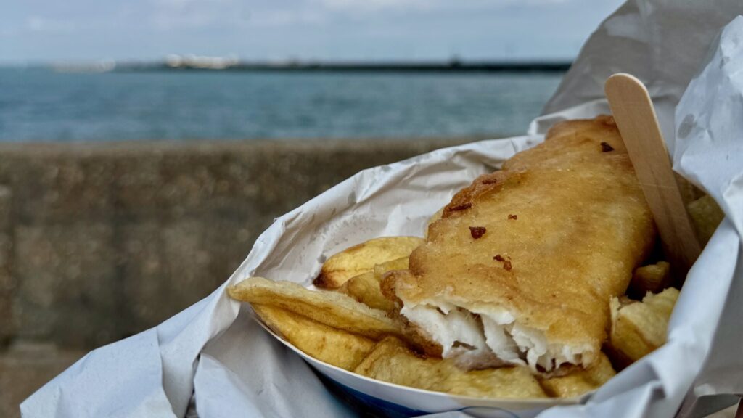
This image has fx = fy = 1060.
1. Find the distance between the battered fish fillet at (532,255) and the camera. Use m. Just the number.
0.422
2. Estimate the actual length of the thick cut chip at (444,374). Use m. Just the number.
0.070
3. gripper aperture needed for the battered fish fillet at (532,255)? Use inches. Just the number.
3.2
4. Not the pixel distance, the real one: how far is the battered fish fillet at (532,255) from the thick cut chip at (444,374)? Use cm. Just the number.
6.2
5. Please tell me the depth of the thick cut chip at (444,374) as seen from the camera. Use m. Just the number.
0.398
